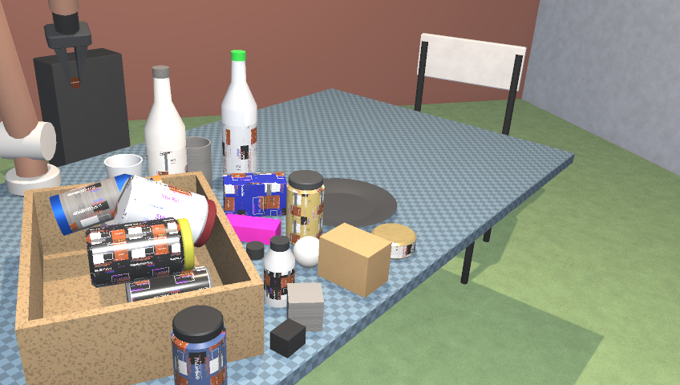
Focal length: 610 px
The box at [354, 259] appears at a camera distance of 39.5 in.
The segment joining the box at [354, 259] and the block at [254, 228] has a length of 9.3 in.
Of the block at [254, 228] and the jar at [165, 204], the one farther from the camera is the block.
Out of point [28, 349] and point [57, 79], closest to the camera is point [28, 349].
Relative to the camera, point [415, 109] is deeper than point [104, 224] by 61.2 in.
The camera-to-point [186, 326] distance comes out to 29.3 in.
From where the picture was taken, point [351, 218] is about 49.7 in away.
